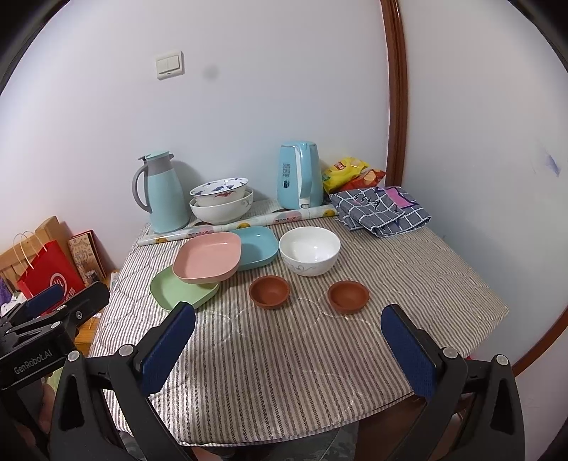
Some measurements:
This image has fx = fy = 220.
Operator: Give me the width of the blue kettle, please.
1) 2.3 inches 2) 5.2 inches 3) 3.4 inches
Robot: 2
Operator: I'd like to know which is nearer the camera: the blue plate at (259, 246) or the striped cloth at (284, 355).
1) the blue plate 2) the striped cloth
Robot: 2
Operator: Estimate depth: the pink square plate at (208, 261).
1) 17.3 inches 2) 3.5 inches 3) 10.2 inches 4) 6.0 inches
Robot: 1
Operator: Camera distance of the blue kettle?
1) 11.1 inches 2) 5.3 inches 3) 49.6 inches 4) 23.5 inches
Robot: 4
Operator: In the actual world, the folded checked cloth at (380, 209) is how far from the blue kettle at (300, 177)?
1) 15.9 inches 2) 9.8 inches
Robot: 2
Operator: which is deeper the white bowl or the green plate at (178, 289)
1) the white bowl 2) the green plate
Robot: 1
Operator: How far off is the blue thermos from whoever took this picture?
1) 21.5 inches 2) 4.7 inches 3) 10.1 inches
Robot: 1
